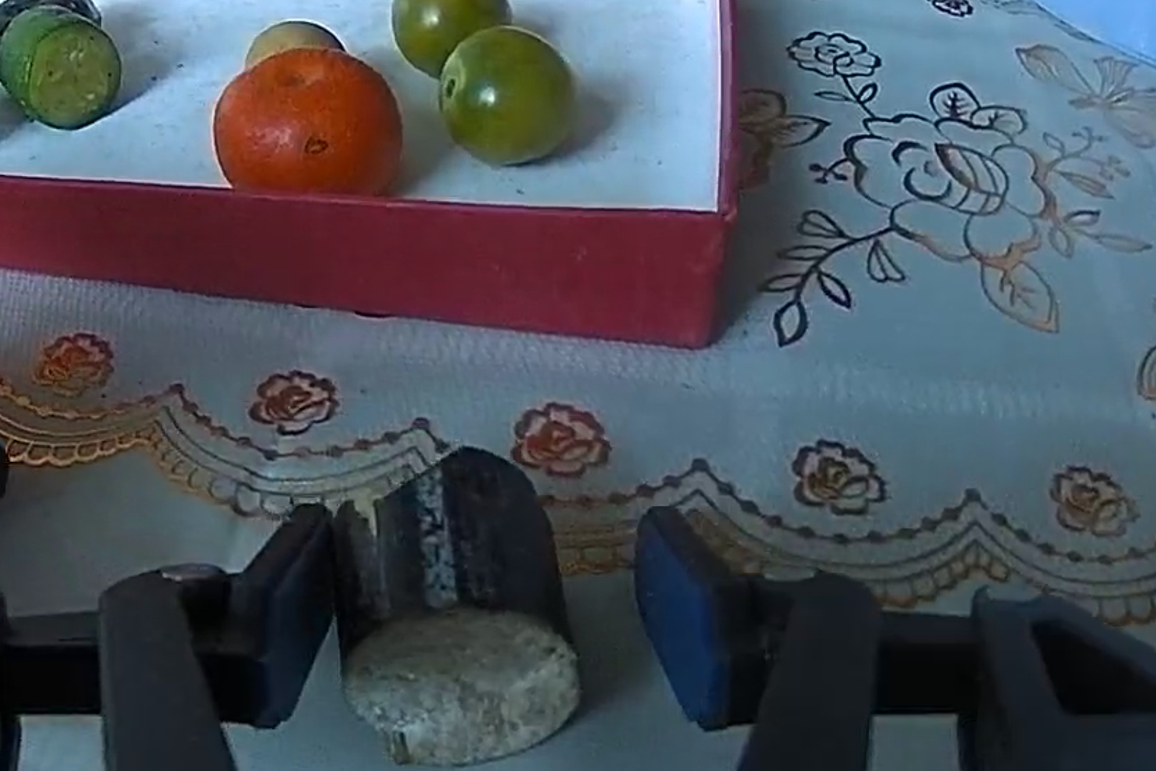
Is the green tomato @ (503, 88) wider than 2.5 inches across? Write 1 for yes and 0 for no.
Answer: 0
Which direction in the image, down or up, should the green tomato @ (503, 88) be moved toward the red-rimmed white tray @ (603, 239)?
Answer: Down.
